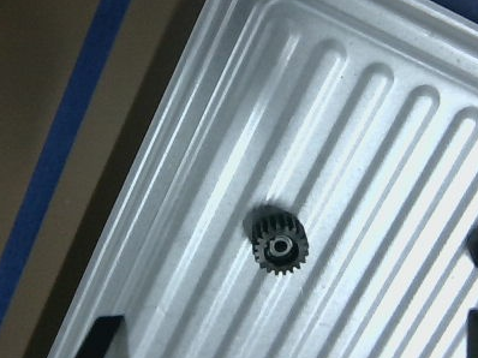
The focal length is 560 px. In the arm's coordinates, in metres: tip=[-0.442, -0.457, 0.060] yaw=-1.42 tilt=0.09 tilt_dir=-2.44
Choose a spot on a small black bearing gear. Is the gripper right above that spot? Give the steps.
Small black bearing gear: pixel (280, 244)
Where the gripper would land: (276, 246)
Gap right in the image ≈ 0.002 m
Gap up in the image ≈ -0.001 m
Image right, in the arm's axes = (cos(yaw), sin(yaw)) = (cos(-1.42), sin(-1.42)) = (0.150, -0.989)
Image up, in the arm's axes = (-sin(yaw), cos(yaw)) = (0.989, 0.150)
Move = gap right × image right + gap up × image up = 0.002 × (0.150, -0.989) + (-0.001) × (0.989, 0.150) = (-0.001, -0.002) m
Target = tip + move = (-0.442, -0.457) + (-0.001, -0.002) = (-0.443, -0.459) m
Distance to move = √((-0.001)² + (-0.002)²) = 0.002 m
Lined up (within 0.02 m)? 0.002 < 0.02, so yes
